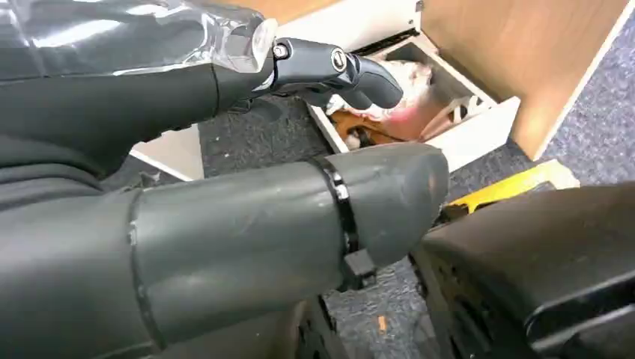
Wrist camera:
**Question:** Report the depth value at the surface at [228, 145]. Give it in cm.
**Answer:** 99.5 centimetres.

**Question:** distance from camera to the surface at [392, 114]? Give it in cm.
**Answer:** 83.1 centimetres.

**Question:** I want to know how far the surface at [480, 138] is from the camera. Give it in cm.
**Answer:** 72.2 centimetres.

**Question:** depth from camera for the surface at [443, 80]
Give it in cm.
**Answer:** 80.7 centimetres.

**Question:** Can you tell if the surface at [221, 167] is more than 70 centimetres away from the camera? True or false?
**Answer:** True.

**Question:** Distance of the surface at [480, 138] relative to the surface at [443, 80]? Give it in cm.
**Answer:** 18.7 centimetres.

